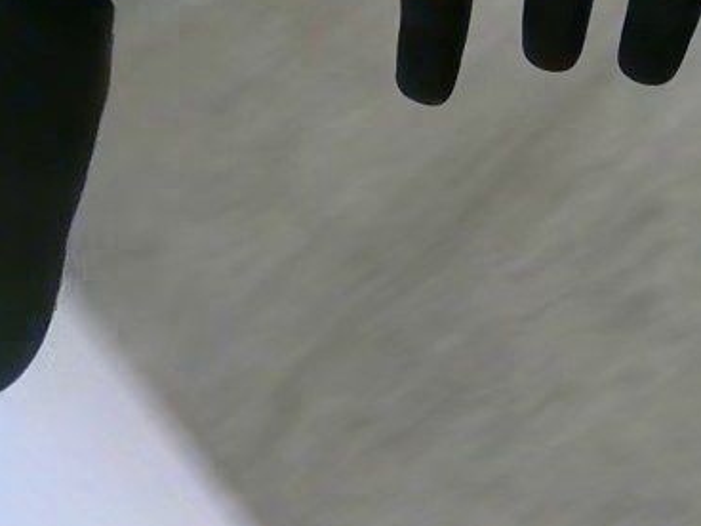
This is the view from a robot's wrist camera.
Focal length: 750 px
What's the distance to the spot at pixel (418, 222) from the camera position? ~72.8 cm
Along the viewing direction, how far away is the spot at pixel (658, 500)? ~57.4 cm
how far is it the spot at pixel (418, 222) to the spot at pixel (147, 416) ~31.8 cm
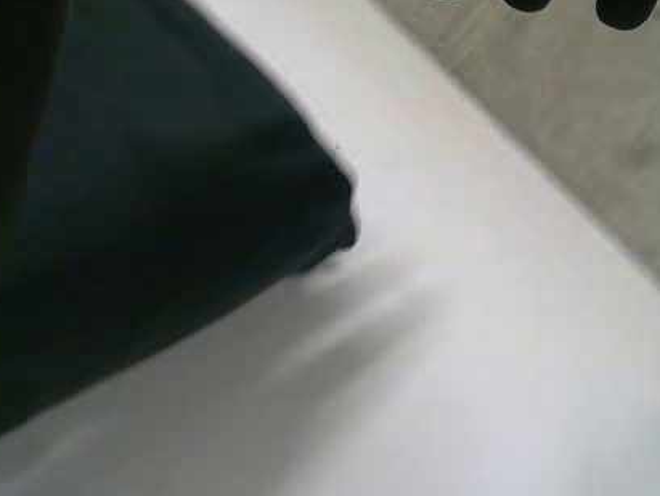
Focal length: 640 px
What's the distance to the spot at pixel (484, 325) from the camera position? ~34.5 cm
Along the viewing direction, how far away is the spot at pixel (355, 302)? ~29.4 cm
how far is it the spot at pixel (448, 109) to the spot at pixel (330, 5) ~14.6 cm
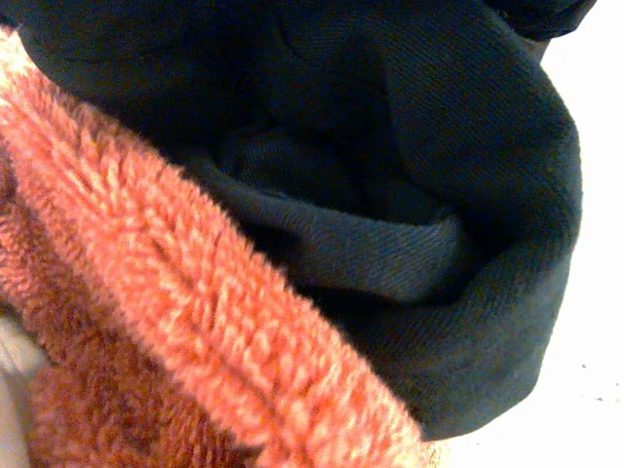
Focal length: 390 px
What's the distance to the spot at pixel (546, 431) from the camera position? ~44.8 cm
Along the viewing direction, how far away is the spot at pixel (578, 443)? ~44.4 cm
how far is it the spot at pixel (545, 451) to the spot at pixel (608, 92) ~46.0 cm
